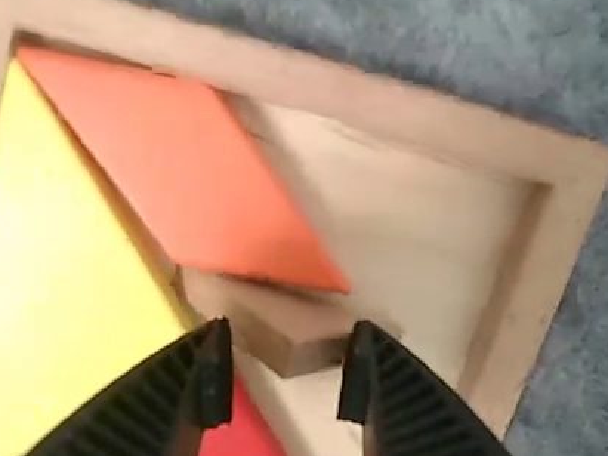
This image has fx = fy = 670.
<question>For this image, determine the depth of the square wooden tray at column 567, row 230. I need it in inches.</question>
<answer>I'd estimate 5.3 inches.</answer>
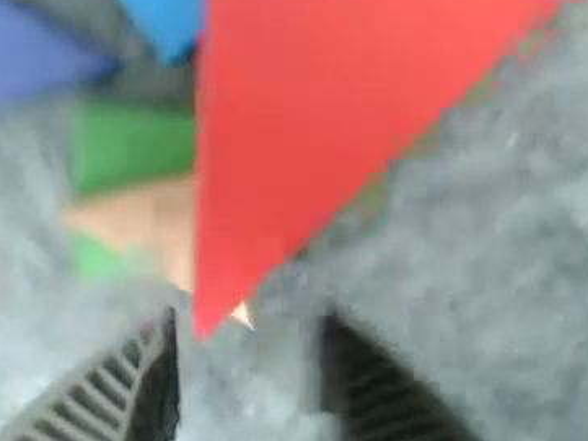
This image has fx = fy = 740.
<question>For this image, determine the depth of the spot at pixel column 100, row 427. I need it in inches.</question>
<answer>I'd estimate 3.7 inches.</answer>
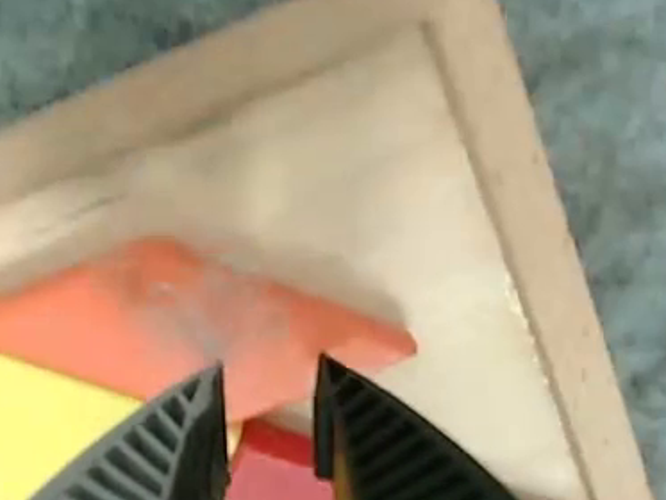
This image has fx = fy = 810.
<question>For this image, determine the depth of the spot at pixel column 211, row 309. I need it in inches.</question>
<answer>I'd estimate 5.5 inches.</answer>
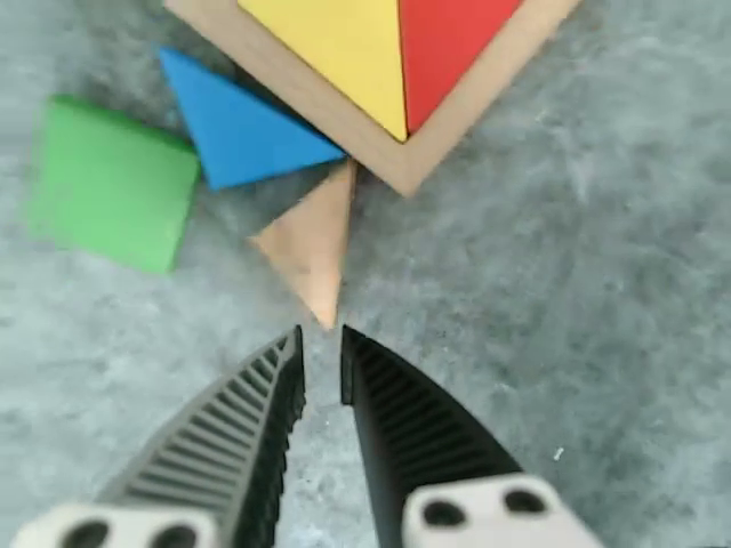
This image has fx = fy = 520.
<question>For this image, determine the depth of the light blue triangle at column 234, row 130. I need it in inches.</question>
<answer>I'd estimate 4.6 inches.</answer>
